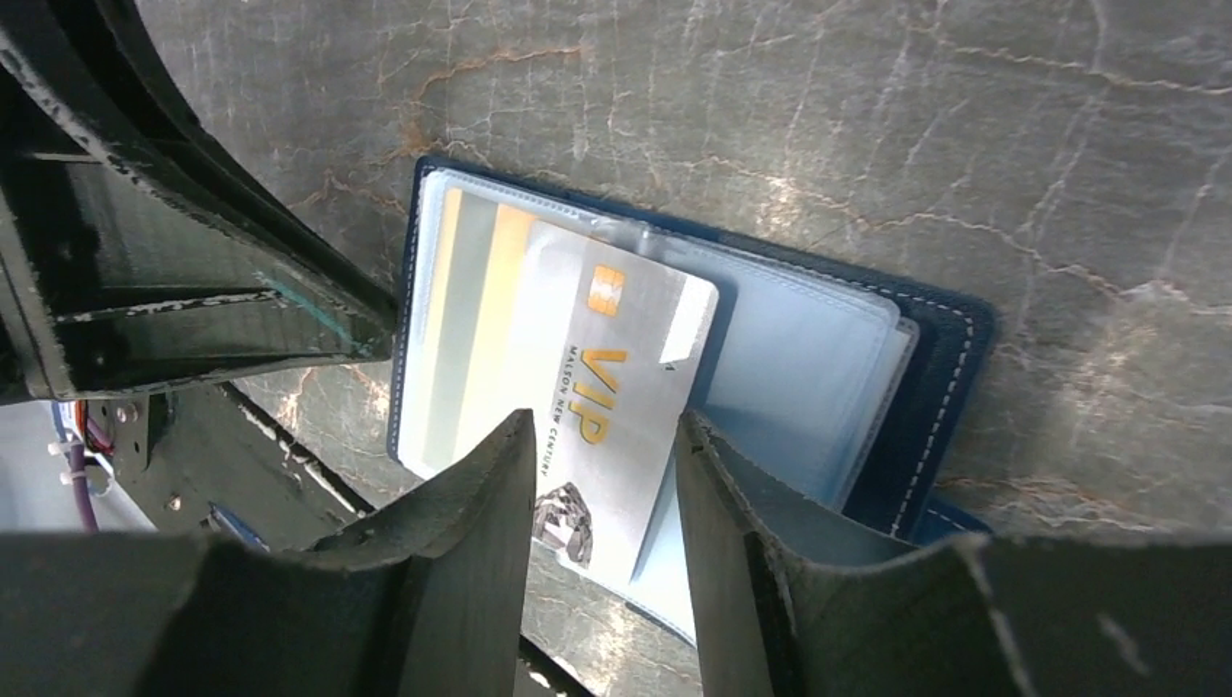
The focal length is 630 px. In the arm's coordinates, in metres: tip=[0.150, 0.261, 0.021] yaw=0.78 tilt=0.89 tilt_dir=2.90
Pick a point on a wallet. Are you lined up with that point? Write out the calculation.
Wallet: pixel (844, 352)
Spot straight below the gripper: (620, 415)
Gap right in the image ~ 0.052 m
Gap up in the image ~ 0.020 m
Image right, in the arm's axes = (cos(yaw), sin(yaw)) = (cos(0.78), sin(0.78)) = (0.711, 0.703)
Image up, in the arm's axes = (-sin(yaw), cos(yaw)) = (-0.703, 0.711)
Move = gap right * image right + gap up * image up = 0.052 * (0.711, 0.703) + 0.020 * (-0.703, 0.711) = (0.023, 0.051) m
Target = tip + move = (0.150, 0.261) + (0.023, 0.051) = (0.173, 0.312) m
Length of the move = sqrt(0.023**2 + 0.051**2) = 0.056 m
Lined up (within 0.02 m)? 0.056 >= 0.02, so no
